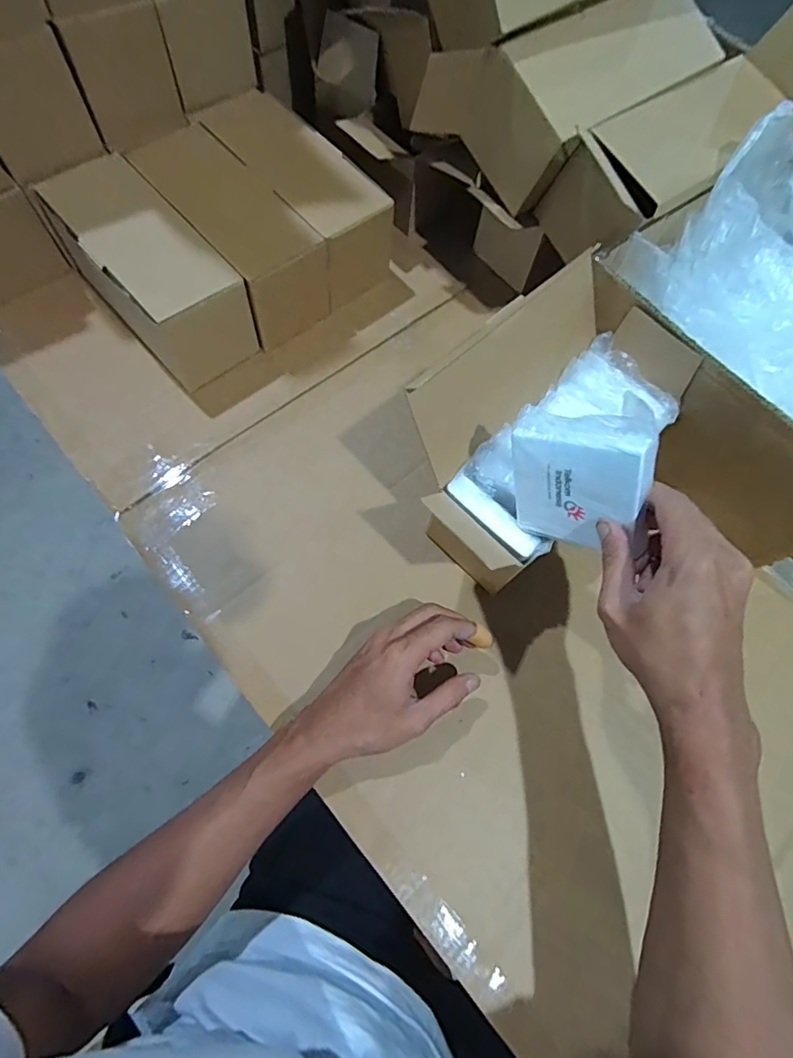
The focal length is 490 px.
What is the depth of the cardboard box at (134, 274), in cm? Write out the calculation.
Opposite edges: (68, 170), (240, 364)
Real size: about 27.3 cm
Apparent size = sqrt((240 - 68)^2 + (364 - 170)^2) = 259 px
Distance = focal length * real size / apparent size = 490 * 27.3 / 259 = 51.6 cm
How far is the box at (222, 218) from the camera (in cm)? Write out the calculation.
Opposite edges: (175, 131), (315, 324)
Real size: about 26.1 cm
Apparent size = sqrt((315 - 175)^2 + (324 - 131)^2) = 238 px
Distance = focal length * real size / apparent size = 490 * 26.1 / 238 = 53.7 cm
